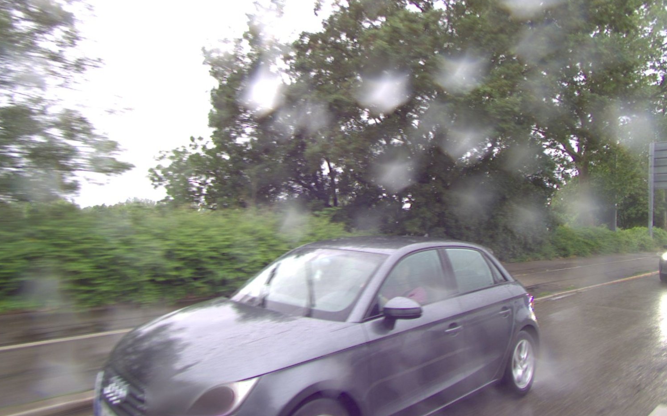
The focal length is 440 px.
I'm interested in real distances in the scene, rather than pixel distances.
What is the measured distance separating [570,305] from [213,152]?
1462 cm

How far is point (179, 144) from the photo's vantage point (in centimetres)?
1981

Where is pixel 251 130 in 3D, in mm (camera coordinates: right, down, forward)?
(-3649, -3292, 19584)

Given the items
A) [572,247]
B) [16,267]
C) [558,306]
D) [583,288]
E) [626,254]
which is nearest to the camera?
[16,267]

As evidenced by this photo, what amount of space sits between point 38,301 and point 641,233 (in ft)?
123

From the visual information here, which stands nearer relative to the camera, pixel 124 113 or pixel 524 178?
pixel 124 113

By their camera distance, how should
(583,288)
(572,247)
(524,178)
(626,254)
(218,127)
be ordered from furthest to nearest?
(626,254) → (572,247) → (524,178) → (218,127) → (583,288)

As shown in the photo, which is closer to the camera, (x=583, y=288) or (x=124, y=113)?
(x=124, y=113)

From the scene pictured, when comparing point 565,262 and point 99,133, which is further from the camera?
point 565,262

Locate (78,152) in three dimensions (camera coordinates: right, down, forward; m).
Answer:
(-4.75, -0.99, 8.14)

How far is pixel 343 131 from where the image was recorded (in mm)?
13617

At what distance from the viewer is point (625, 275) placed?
1387cm

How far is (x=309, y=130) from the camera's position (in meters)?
15.0

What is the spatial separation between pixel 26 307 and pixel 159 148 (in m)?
13.4

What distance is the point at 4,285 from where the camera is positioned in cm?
663

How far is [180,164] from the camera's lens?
21.0m

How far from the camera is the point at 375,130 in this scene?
42.9ft

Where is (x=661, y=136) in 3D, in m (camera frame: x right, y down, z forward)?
(30.39, -6.34, 42.47)

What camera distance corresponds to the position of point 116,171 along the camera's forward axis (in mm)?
8326

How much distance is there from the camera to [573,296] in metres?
9.94

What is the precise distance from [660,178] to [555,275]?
27.9 metres

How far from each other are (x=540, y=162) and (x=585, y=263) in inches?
176

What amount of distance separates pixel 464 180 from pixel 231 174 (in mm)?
9978
